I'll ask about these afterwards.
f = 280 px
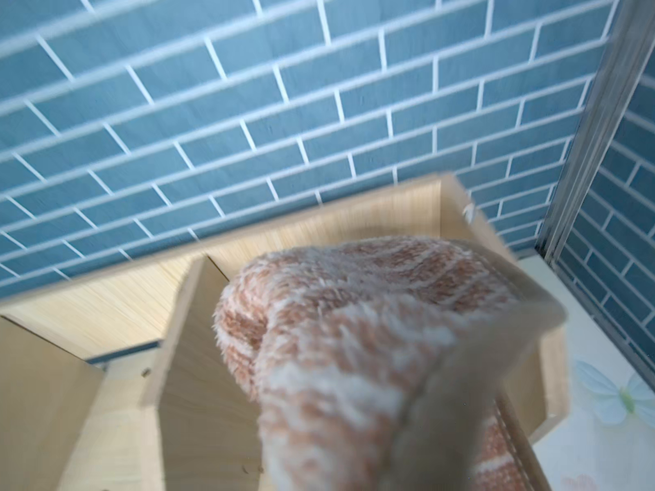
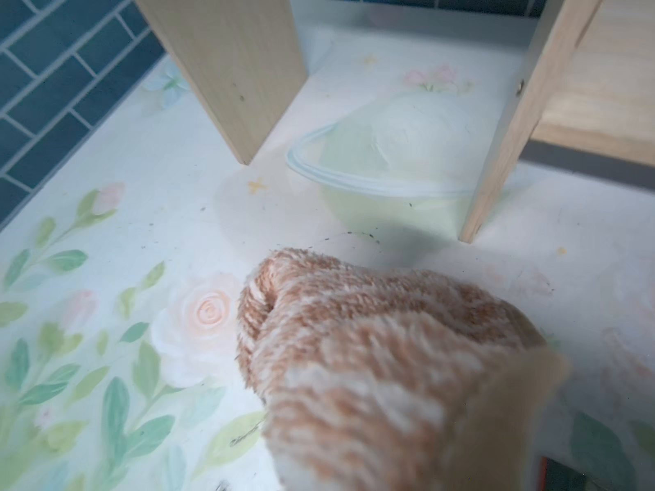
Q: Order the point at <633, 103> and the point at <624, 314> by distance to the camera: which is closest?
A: point at <633, 103>
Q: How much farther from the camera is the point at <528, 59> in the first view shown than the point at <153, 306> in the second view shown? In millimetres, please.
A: 72
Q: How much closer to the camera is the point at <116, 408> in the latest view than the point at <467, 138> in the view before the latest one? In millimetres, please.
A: 171
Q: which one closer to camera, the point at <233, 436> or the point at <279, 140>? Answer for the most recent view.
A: point at <233, 436>
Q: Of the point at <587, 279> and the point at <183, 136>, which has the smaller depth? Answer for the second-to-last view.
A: point at <183, 136>
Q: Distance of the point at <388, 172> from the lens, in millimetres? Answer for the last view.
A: 286
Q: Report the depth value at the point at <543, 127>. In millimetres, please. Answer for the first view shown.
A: 412
